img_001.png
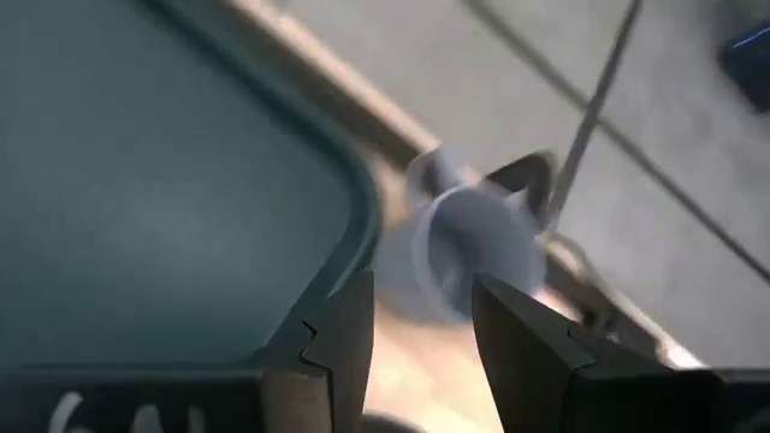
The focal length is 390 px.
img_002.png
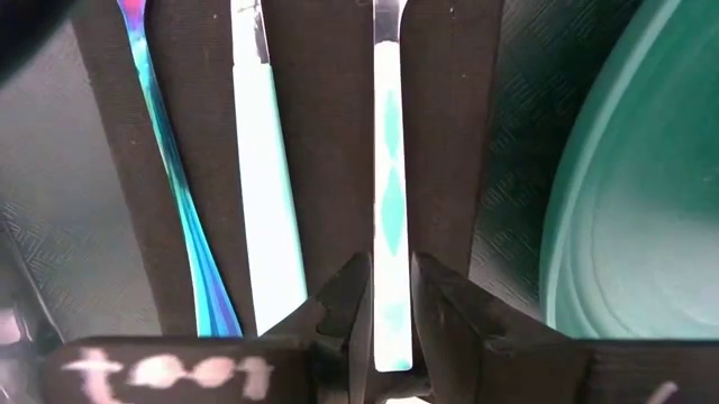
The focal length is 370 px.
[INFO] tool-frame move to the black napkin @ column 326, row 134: 22 millimeters to the left, 37 millimeters up and 23 millimeters forward.
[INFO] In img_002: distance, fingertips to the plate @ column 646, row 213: 101 millimeters.
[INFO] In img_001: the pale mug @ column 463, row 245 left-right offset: 45 millimeters to the right.
